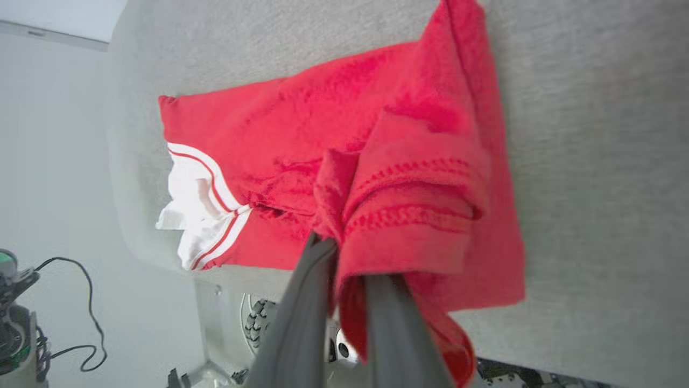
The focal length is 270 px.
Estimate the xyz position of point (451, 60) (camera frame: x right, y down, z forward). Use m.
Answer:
(0.048, -0.057, 0.115)

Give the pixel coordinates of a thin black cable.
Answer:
(88, 302)

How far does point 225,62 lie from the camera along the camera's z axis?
237mm

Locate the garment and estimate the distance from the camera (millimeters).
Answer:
(323, 118), 175 millimeters

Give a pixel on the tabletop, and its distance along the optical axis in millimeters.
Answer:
(592, 134), 104 millimeters

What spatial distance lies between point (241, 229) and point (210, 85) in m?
0.146

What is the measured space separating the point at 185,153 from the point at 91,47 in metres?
0.954

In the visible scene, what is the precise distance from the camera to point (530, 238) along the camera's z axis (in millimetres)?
125

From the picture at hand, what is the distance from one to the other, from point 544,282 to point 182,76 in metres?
0.371

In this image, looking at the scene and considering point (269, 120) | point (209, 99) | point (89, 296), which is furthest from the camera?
point (89, 296)

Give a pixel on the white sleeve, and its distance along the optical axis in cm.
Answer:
(196, 216), 27.3 cm

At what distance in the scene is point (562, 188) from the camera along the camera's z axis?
114 mm

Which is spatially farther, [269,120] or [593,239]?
[269,120]

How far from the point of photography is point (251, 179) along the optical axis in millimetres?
221

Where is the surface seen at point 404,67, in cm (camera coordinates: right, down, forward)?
(3.2, -6.4, 13.7)

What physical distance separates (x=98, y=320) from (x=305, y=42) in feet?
3.211

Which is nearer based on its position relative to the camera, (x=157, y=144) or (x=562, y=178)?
(x=562, y=178)

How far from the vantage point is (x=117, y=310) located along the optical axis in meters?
0.747

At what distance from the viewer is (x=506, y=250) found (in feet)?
0.417

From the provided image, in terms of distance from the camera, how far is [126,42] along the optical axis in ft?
1.388

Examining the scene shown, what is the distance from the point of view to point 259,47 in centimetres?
20.7
